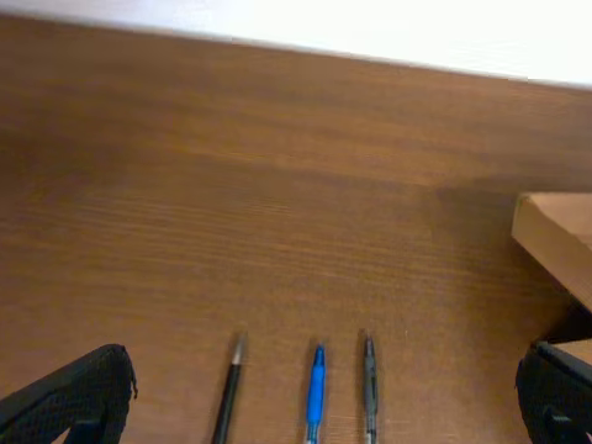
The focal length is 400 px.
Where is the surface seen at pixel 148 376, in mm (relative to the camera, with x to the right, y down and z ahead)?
(-113, 119, 318)

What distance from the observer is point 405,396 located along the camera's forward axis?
0.309m

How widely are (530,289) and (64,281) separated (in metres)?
0.400

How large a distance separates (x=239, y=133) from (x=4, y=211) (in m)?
0.217

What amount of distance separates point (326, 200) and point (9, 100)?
32.8cm

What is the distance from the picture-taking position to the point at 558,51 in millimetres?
388

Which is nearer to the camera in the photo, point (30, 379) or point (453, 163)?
point (30, 379)

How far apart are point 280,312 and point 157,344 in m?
0.100

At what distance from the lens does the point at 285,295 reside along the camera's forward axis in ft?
1.117

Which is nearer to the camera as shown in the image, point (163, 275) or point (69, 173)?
point (163, 275)

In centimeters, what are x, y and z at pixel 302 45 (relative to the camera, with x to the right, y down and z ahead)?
(0.8, -19.4, 43.9)

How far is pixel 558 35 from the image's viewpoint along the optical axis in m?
0.372

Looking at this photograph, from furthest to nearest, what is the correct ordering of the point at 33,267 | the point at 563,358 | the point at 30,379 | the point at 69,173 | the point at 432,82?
1. the point at 432,82
2. the point at 69,173
3. the point at 33,267
4. the point at 30,379
5. the point at 563,358

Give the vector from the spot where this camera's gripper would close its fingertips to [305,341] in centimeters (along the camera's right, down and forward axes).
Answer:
(0.0, 6.3, 23.1)

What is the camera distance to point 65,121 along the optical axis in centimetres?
40.7

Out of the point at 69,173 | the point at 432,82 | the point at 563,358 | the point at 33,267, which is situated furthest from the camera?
the point at 432,82

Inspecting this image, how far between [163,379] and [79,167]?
0.210 meters

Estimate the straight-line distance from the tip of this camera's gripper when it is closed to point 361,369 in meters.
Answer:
0.242

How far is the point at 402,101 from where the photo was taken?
1.362 ft

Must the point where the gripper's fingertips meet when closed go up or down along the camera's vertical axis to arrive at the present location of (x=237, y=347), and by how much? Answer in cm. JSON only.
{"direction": "down", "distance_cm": 6.6}

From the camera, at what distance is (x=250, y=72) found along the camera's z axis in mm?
430

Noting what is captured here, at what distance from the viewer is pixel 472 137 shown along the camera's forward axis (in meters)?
0.398

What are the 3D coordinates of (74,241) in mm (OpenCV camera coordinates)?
(-189, 17, 361)

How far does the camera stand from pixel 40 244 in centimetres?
36.0

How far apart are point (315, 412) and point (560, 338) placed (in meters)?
0.218

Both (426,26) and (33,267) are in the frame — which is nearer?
(33,267)

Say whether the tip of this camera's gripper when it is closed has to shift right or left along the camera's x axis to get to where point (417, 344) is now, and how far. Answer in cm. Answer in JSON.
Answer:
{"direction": "right", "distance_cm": 9.3}
